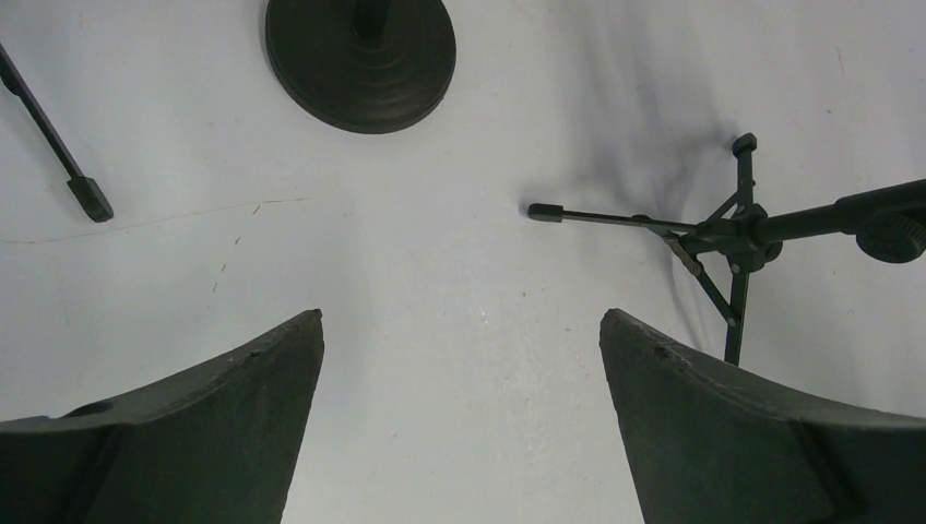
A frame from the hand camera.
how far left or right do the fingers have to go to be in line with the shock-mount stand seen at column 82, row 185
Measure in centimeters.
Answer:
Left: 17.8 centimeters.
Tell me how far into the scene the shock-mount stand seen at column 82, row 185 sits, measured from the camera. Measure in centimeters.
Answer:
Approximately 21.8 centimeters.
Compute the distance between the fingertips and the tripod stand seen at column 879, row 215. Measure in centimeters.
Answer:
Approximately 18.2 centimeters.
